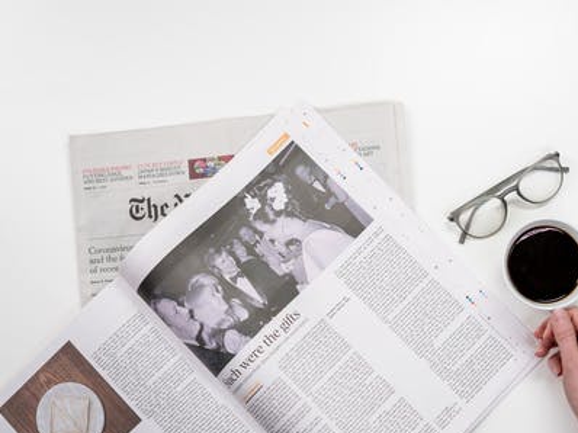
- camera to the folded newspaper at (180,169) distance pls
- The depth is 0.829 m.
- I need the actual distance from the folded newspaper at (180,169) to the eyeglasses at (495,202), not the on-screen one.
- They're about 0.323 m apart.
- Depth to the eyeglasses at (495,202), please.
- Maybe 0.805 m.
